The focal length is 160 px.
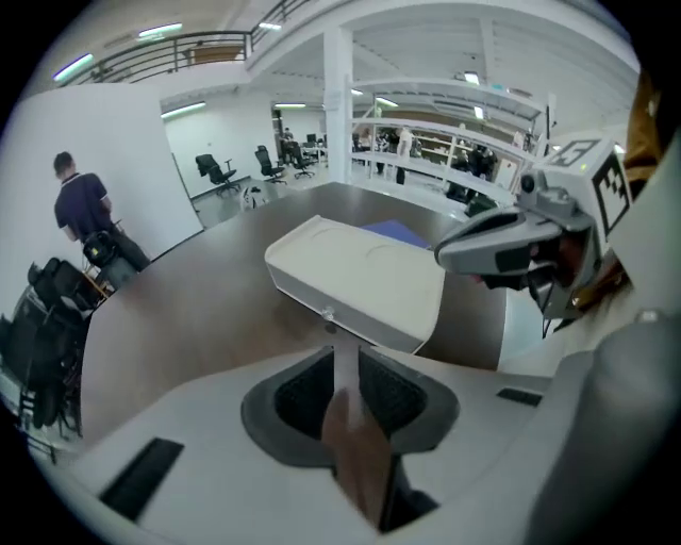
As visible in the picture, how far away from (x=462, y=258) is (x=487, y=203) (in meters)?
1.92

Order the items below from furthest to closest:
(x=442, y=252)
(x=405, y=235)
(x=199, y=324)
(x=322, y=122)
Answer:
(x=322, y=122)
(x=405, y=235)
(x=199, y=324)
(x=442, y=252)

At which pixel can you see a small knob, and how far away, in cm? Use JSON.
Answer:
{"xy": [328, 314], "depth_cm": 20.7}

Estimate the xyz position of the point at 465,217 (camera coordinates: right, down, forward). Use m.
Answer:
(1.385, -0.598, 1.525)

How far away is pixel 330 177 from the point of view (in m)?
2.15

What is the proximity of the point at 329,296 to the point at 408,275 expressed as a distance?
0.337 feet

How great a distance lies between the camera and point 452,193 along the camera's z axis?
8.146ft

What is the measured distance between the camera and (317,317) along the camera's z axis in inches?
9.42

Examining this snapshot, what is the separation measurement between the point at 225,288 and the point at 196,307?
6.8 centimetres

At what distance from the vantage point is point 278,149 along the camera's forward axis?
12.977ft

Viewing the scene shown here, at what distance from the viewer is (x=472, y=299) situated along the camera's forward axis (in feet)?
0.84

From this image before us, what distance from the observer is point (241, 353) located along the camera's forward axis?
0.633 ft

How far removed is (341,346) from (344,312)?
5.5 centimetres

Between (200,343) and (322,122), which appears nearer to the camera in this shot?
(200,343)

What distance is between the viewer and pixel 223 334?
210 mm

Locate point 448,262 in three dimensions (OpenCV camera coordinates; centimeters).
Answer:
(8.9, -0.7, 12.2)

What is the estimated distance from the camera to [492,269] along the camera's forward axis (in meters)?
0.10

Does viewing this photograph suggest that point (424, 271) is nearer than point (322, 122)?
Yes
